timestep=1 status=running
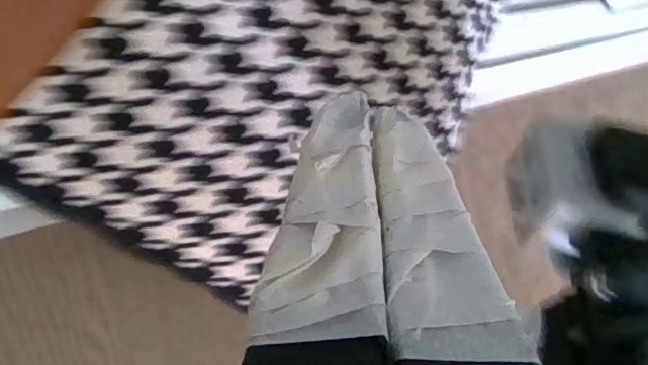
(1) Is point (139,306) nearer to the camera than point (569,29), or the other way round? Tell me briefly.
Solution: Pretty sure it's point (139,306).
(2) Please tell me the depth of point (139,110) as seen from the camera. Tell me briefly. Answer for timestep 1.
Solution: It's about 9.7 inches away.
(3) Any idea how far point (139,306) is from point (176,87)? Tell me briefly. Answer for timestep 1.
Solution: My estimate is 8.6 inches.
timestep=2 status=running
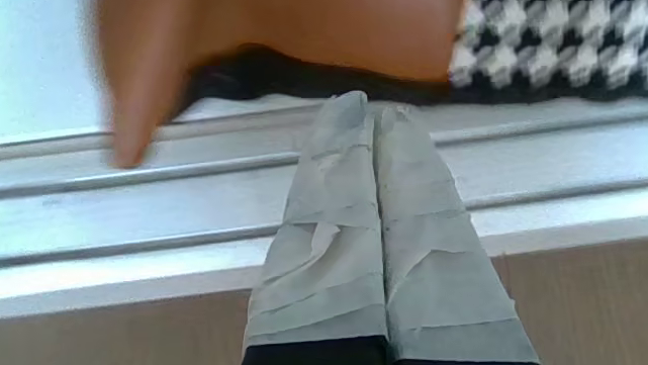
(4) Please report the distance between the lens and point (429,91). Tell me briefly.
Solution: Around 12.6 inches.
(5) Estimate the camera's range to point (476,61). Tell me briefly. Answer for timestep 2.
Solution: 12.0 inches, roughly.
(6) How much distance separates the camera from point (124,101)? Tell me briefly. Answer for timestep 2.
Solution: Close to 10.8 inches.
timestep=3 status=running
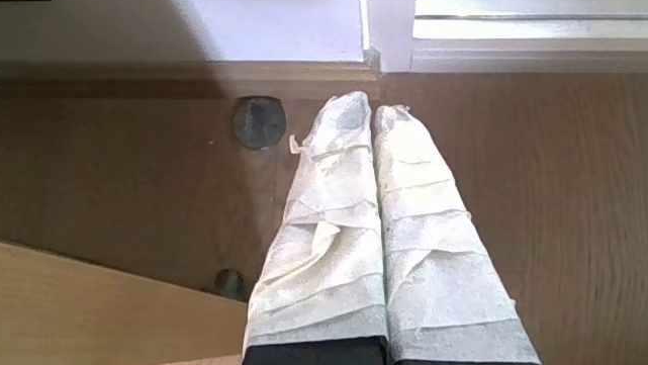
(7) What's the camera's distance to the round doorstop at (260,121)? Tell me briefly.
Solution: It's roughly 28.7 inches from the lens.
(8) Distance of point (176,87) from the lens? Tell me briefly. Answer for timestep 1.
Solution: The depth is 9.8 inches.
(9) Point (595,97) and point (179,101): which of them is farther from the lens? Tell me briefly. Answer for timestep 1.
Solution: It's point (595,97).
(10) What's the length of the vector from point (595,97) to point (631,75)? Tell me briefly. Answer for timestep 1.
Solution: I'd say 3.4 inches.
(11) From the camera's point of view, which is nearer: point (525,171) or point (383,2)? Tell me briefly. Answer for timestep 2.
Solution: Closer: point (383,2)
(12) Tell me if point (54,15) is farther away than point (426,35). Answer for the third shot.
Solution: no
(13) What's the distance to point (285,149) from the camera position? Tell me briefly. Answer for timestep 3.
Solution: 28.8 inches, roughly.
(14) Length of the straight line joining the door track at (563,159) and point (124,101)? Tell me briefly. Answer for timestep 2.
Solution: Roughly 10.3 inches in a straight line.
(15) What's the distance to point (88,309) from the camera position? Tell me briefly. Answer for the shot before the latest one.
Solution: Estimated at 17.6 inches.
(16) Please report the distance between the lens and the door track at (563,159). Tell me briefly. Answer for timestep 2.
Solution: Around 15.7 inches.
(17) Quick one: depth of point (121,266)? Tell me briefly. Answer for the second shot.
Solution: It's 15.1 inches away.
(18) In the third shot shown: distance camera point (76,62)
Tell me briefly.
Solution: I'd say 26.6 inches.
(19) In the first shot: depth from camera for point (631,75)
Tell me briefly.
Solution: About 30.9 inches from the camera.
